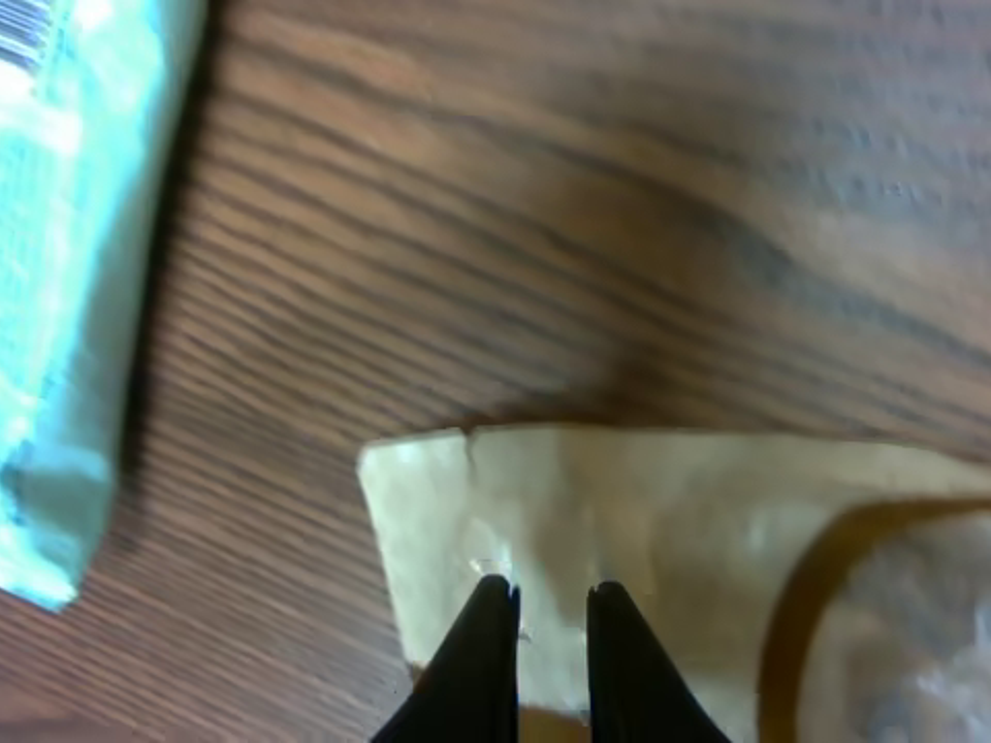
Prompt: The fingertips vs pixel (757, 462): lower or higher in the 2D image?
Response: lower

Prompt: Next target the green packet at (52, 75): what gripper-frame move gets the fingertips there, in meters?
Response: left 0.079 m / up 0.070 m / forward 0.038 m

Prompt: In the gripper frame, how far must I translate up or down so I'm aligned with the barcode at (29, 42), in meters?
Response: up 0.074 m

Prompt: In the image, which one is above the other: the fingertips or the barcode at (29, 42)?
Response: the barcode at (29, 42)

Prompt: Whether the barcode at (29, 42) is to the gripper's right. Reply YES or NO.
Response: NO

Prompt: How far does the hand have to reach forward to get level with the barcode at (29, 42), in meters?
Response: about 0.040 m

